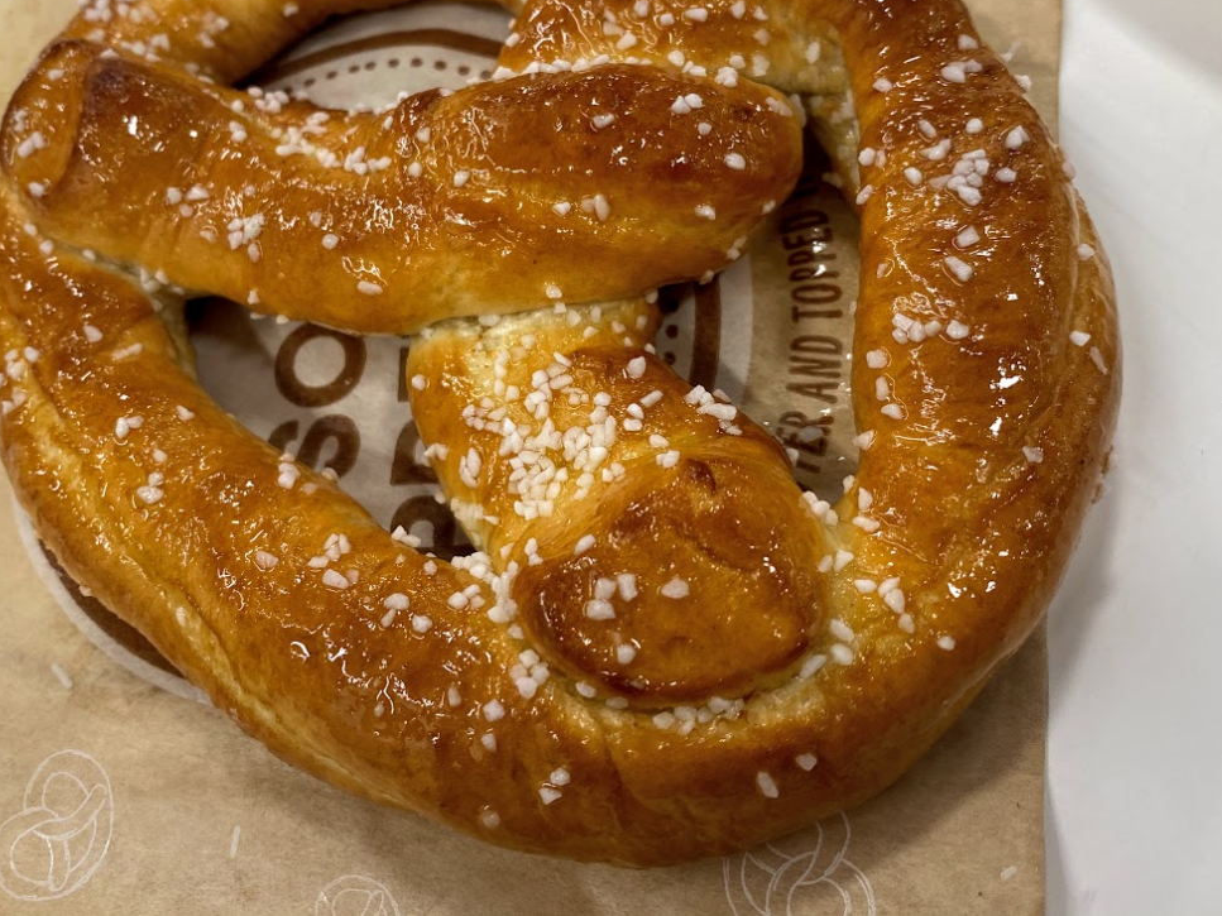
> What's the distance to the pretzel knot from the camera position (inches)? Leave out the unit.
7.5
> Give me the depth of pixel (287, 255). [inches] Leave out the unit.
7.9
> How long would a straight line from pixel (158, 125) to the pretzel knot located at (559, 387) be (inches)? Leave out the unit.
2.6
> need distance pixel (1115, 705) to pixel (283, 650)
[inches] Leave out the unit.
3.9
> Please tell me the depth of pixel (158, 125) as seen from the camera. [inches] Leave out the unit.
8.3
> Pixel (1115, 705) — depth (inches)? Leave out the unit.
7.4
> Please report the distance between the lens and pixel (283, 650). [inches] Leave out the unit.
7.3
